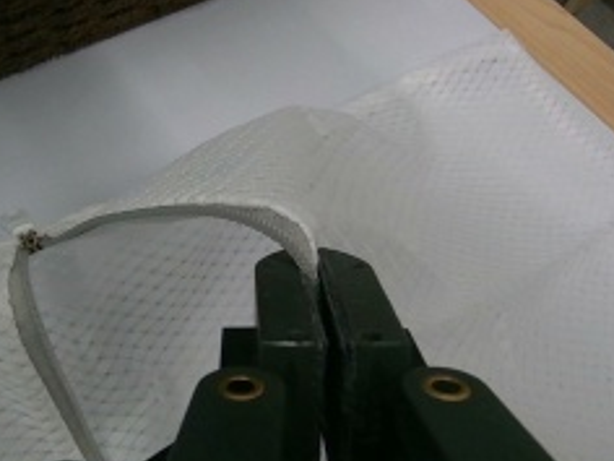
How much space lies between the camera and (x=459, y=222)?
0.942 feet

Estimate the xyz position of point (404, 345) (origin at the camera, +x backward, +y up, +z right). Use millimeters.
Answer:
(-78, -16, 13)

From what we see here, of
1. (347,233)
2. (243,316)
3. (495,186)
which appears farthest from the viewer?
(495,186)

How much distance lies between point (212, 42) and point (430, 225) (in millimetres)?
158

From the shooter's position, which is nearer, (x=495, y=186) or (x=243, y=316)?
(x=243, y=316)

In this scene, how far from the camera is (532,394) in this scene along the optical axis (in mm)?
248

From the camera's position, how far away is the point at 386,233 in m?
0.276

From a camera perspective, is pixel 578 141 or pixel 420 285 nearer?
pixel 420 285

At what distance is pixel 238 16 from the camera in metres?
0.334

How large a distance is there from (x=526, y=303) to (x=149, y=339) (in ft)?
0.566

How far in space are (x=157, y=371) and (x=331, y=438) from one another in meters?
0.157

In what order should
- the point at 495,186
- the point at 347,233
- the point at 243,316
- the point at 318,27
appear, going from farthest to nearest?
the point at 318,27
the point at 495,186
the point at 347,233
the point at 243,316

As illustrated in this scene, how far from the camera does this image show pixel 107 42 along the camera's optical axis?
307mm

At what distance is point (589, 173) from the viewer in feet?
1.047

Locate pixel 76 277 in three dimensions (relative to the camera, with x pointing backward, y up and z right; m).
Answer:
(-0.229, -0.020, -0.096)

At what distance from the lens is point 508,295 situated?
27.1 centimetres

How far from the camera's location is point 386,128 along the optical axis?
31.0 centimetres

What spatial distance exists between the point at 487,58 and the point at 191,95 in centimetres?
17.6

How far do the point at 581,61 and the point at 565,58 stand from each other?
0.036 feet

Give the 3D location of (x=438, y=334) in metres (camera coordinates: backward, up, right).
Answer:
(-0.254, -0.046, 0.058)

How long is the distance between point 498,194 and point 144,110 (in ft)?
0.614

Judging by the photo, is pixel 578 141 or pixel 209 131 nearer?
pixel 209 131

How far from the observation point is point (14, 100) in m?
0.277
